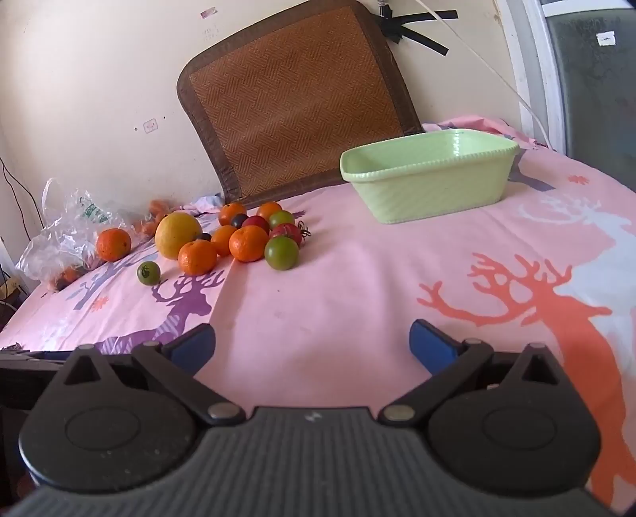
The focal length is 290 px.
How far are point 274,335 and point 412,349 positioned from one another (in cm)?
8.5

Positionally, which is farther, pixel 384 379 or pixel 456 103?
pixel 456 103

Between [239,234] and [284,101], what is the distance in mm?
319

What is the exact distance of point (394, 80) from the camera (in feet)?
1.409

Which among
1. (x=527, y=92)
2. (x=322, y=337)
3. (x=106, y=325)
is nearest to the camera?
(x=322, y=337)

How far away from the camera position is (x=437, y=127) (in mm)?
453

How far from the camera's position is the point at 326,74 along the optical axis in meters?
0.440

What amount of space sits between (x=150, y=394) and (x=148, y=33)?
26.09 inches

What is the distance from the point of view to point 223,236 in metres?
0.304

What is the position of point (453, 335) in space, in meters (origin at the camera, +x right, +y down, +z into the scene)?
(0.074, 0.042, 0.137)

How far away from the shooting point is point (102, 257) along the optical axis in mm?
451

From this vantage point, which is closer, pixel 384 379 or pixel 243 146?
pixel 384 379

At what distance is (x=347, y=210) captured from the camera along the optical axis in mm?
322

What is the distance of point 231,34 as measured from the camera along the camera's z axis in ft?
1.376

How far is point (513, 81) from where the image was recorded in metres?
0.416

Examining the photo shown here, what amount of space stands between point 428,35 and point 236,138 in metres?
0.412

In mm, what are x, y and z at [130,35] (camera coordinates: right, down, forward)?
(-376, -458, 405)

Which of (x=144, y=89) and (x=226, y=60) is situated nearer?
(x=226, y=60)

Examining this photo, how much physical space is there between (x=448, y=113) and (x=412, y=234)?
0.384 metres

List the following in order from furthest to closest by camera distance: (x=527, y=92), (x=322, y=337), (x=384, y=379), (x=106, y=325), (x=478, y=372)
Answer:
(x=527, y=92) → (x=106, y=325) → (x=322, y=337) → (x=384, y=379) → (x=478, y=372)

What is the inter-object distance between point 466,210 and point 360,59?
0.347 meters

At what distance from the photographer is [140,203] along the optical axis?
0.593 meters

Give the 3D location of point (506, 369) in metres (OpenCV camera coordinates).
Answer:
(0.061, 0.035, 0.072)
